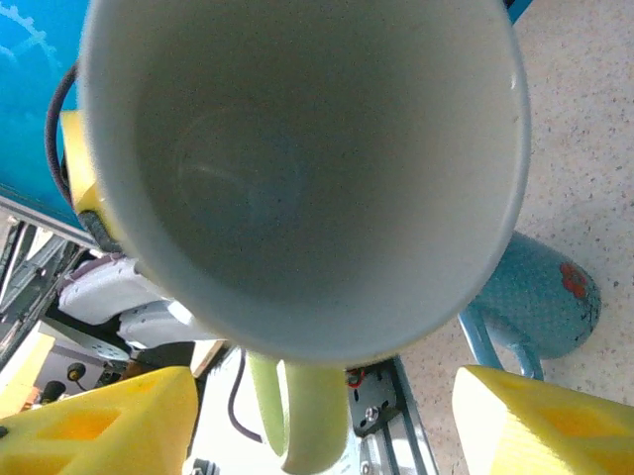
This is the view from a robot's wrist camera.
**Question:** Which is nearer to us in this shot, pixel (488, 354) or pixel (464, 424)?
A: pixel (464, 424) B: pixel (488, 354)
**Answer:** A

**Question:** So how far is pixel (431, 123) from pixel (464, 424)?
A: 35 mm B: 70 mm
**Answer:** B

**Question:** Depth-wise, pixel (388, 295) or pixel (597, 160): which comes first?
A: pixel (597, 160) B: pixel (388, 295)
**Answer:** B

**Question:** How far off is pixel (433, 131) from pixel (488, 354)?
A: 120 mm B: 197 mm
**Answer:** B

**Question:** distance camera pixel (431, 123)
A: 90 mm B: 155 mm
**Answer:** A

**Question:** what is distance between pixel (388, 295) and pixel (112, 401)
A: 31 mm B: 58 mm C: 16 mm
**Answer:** B

